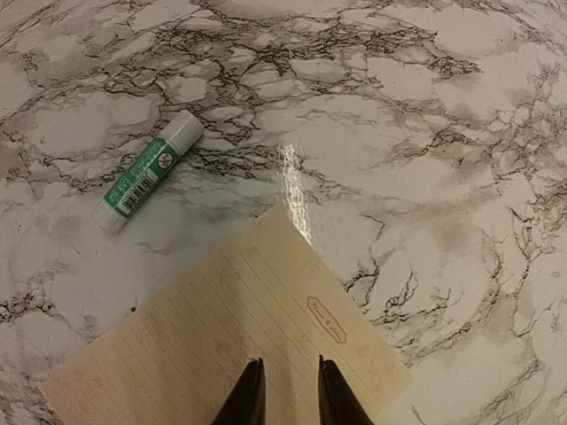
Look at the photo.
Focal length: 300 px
Q: Which is the far one, point (468, 359) or point (126, 38)?
A: point (126, 38)
Q: i need the depth for point (426, 142)
A: 0.192 m
Q: How far off is point (447, 213) from whoever took this picture?
A: 0.183 m
Q: Work out how far point (150, 119) is from the camera's viewpoint.
A: 0.177 m
